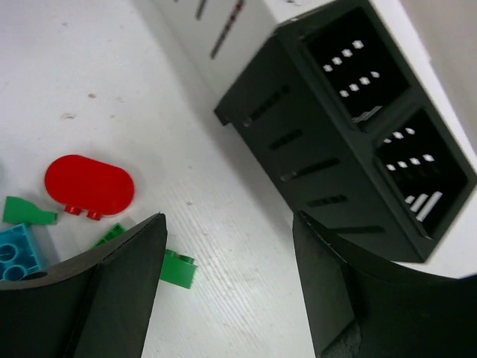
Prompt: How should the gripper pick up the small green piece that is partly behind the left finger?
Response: Line the fingers up on either side of it, then close them gently.

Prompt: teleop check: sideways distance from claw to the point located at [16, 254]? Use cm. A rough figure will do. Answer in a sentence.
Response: That's 15 centimeters to the left.

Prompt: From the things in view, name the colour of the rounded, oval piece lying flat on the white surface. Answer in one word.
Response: Red

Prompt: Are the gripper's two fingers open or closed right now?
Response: Open, with a gap between them

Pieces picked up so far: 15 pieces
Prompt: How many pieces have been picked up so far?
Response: So far, 15 pieces have been picked up.

